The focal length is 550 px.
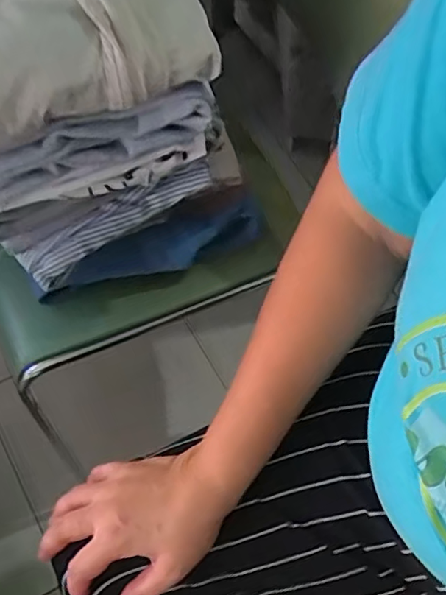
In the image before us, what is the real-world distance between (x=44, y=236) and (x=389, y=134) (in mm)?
330

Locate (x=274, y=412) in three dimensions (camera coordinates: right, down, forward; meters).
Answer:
(0.037, 0.084, 0.383)

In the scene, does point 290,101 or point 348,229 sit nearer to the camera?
point 348,229

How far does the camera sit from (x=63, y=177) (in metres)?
0.49

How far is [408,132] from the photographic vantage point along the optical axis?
0.31m

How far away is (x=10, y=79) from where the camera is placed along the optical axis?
1.352 ft

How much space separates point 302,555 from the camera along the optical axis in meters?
0.38

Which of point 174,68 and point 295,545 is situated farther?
point 174,68

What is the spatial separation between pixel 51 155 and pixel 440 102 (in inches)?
11.46

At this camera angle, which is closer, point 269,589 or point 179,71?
point 269,589

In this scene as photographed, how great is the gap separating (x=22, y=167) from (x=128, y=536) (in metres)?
0.29

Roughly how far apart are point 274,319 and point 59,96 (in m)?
0.21

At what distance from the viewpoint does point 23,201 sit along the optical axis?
0.50 meters

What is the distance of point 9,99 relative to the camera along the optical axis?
0.41 m

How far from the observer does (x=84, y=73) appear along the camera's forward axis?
422mm

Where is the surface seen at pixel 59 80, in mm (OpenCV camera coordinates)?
(-103, -131, 420)

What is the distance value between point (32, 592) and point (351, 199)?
2.627 feet

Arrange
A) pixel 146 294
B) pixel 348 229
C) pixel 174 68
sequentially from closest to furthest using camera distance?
pixel 348 229
pixel 174 68
pixel 146 294

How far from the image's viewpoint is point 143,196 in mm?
554

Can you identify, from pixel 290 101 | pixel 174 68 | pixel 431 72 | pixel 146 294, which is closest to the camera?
pixel 431 72

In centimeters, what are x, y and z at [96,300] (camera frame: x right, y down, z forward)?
(-13.3, 1.3, 62.7)

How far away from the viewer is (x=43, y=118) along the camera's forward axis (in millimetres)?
431

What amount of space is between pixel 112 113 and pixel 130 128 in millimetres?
20
